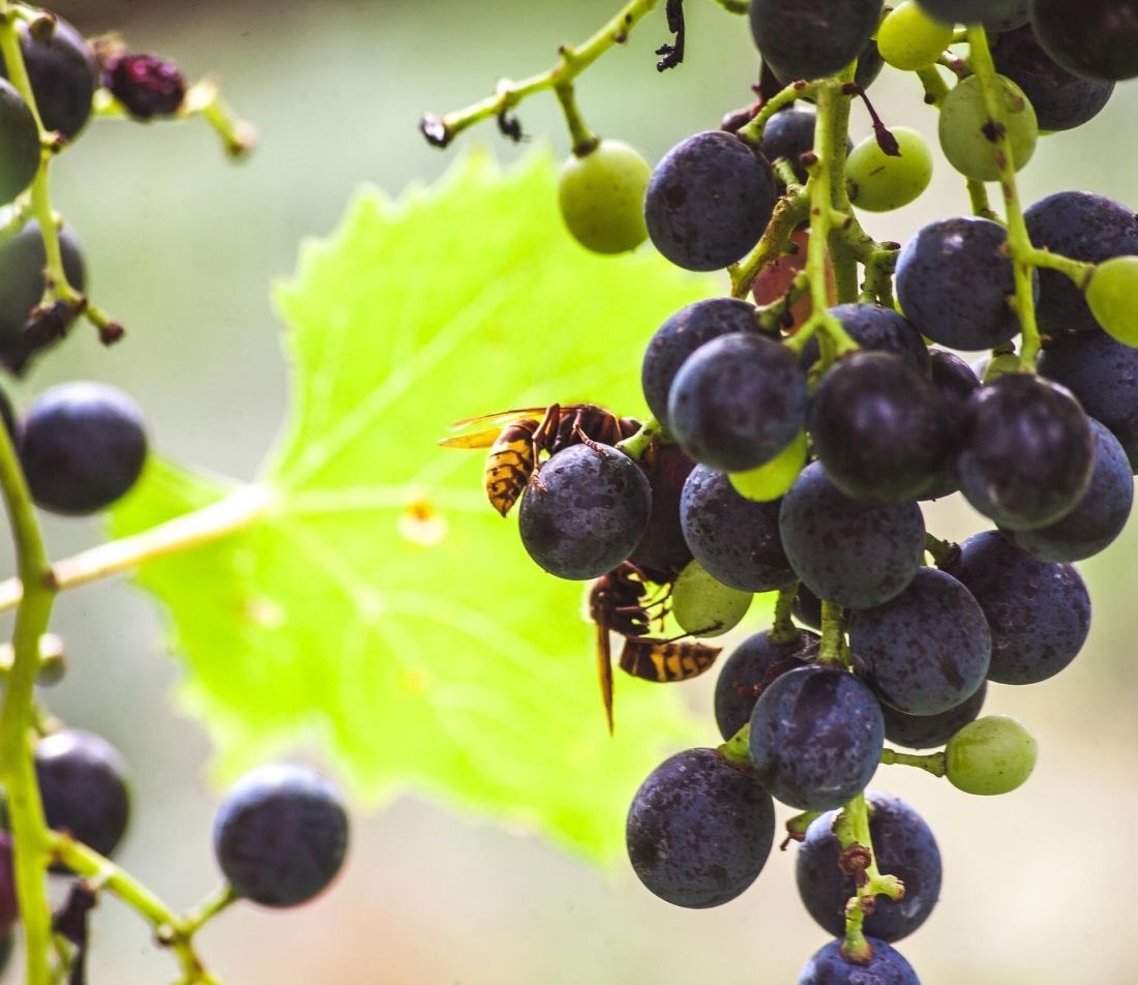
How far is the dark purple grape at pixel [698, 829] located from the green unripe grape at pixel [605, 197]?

Approximately 7.5 cm

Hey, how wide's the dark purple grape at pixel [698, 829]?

Approximately 1.5 cm

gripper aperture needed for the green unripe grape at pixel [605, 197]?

Approximately 1.0 cm

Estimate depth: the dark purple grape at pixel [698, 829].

Approximately 19.6 cm

